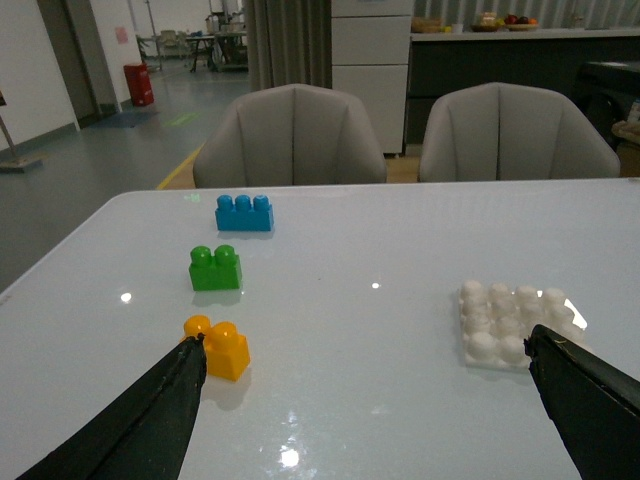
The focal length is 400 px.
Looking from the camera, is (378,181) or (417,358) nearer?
(417,358)

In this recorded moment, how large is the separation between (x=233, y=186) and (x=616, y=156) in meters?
0.932

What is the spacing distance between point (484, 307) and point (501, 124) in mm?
677

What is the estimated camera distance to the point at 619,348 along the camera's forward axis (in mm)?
432

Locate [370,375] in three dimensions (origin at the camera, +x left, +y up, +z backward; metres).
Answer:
(-0.053, -0.135, -0.416)

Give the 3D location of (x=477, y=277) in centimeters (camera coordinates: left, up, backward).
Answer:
(-22.4, -4.4, -56.4)

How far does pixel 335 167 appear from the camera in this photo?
38.97 inches

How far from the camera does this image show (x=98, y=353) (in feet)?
1.502

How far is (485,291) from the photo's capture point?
1.631ft

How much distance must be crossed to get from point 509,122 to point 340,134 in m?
0.419

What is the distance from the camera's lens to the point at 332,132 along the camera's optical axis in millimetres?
967

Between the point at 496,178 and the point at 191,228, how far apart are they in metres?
0.749

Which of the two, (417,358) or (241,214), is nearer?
(417,358)

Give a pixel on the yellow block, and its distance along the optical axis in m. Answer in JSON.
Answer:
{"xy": [219, 346], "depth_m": 0.398}

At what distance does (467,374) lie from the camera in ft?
1.349

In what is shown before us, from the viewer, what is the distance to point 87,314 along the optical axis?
0.520 m

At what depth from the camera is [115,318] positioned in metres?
0.509

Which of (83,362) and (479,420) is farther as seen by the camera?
(83,362)
